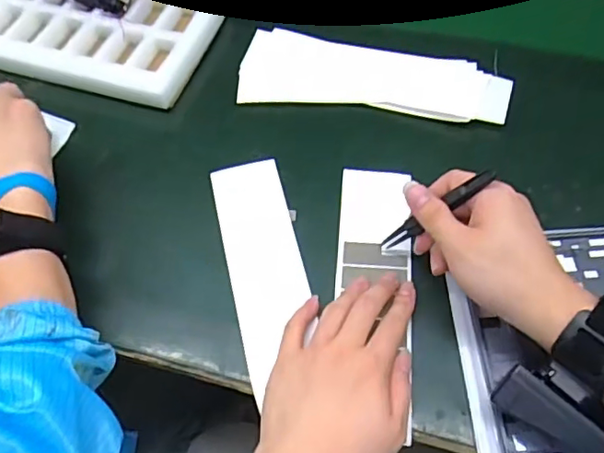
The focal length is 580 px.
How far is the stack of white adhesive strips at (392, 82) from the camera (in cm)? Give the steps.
Opposite edges: (240, 64), (512, 89)
True size across the line of sight ≈ 26.1 cm
Size in the image = sqrt((512 - 240)^2 + (89 - 64)^2) = 273 px
Distance = focal length * true size / size in the image = 580 * 26.1 / 273 = 55.5 cm
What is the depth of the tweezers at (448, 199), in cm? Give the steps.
Opposite edges: (381, 248), (494, 172)
True size across the line of sight ≈ 9.8 cm
Size in the image = sqrt((494 - 381)^2 + (248 - 172)^2) = 136 px
Distance = focal length * true size / size in the image = 580 * 9.8 / 136 = 41.8 cm
